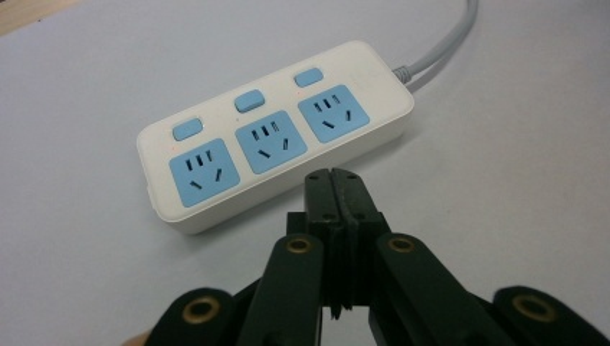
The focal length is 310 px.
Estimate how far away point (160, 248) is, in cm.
19.2
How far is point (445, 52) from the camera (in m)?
0.250
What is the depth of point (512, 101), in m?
0.229
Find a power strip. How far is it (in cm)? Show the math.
Pixel: (278, 147)
Edges: (148, 191), (392, 73)
Apparent span = √((392 - 148)² + (191 - 73)²) = 271 px
Actual span ≈ 16.7 cm
Depth = focal length × actual span / apparent span = 310 × 16.7 / 271 = 19.1 cm
